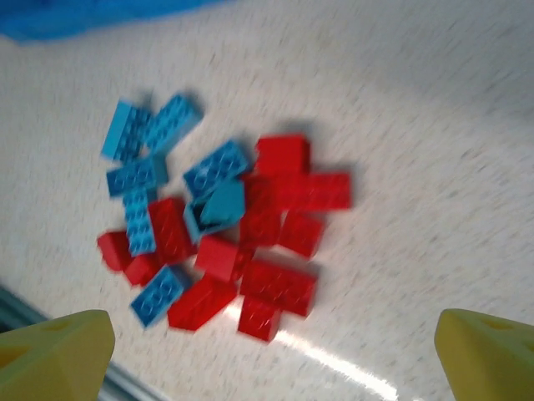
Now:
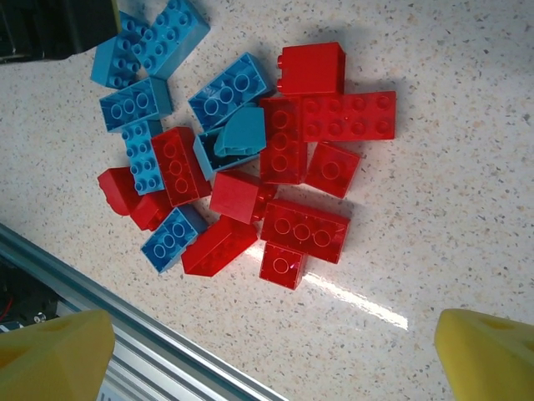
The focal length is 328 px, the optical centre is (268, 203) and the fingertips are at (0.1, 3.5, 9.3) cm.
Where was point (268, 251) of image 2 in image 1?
[245, 307]
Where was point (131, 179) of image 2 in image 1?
[126, 241]
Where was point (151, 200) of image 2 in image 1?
[143, 260]
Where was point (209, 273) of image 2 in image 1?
[192, 328]
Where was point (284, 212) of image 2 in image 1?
[261, 271]
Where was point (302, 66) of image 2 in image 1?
[274, 151]
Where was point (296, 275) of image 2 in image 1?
[270, 329]
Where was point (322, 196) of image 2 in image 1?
[293, 259]
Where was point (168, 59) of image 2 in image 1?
[167, 141]
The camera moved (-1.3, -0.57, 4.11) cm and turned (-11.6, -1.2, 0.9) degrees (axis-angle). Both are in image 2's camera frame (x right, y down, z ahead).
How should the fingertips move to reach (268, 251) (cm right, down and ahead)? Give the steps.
Same point in image 1: (245, 307)
Lens distortion: small
Corrected for the turn = (245, 307) rotated by (11.6, 1.2, -0.9) degrees = (254, 238)
Parallax in x = 254 - 268 = -14 px
Pixels from centre = 254 - 268 = -14 px
Depth = (focal length × move right - pixels from centre × move ahead) / parallax = (328 × (-1.3) - (-14) × 4.11) / (-14) = (-426.4 - (-57.54)) / (-14) = -368.86 / (-14) = 26.3 cm
Right of the camera = (x - centre x) × depth / focal length = (268 - 268) × 26.3 / 328 = 0.0 cm
Down from the camera = (y - centre y) × depth / focal length = (251 - 203) × 26.3 / 328 = 3.8 cm
From the fingertips = (right, down, depth) - fingertips = (0.0, 3.8, 26.3) - (0.1, 3.5, 9.3) = (-0.1, 0.3, 17.0) cm
Between the fingers? no
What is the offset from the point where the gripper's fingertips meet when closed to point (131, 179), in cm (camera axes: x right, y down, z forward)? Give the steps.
Same point in image 1: (126, 241)
Lens distortion: small
Corrected for the turn = (126, 241) rotated by (11.6, 1.2, -0.9) degrees = (135, 176)
Parallax in x = 135 - 131 = 4 px, too small to triangulate
Depth ≈ 31.4 cm
Right of the camera = (x - centre x) × depth / focal length = (131 - 268) × 31.4 / 328 = -13.1 cm
Down from the camera = (y - centre y) × depth / focal length = (179 - 203) × 31.4 / 328 = -2.3 cm
From the fingertips = (right, down, depth) - fingertips = (-13.1, -2.3, 31.4) - (0.1, 3.5, 9.3) = (-13.2, -5.8, 22.1) cm
Between the fingers? no
